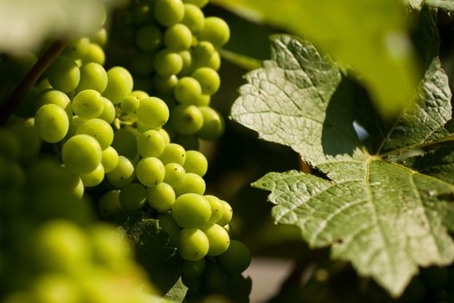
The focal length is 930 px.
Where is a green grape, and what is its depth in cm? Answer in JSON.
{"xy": [60, 245], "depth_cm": 21.3}
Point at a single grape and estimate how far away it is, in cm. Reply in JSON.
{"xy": [81, 154], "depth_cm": 29.5}
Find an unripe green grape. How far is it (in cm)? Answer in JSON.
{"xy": [52, 123], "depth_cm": 30.9}
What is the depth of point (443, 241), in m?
0.33
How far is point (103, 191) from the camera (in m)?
0.34
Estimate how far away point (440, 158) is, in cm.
38.2
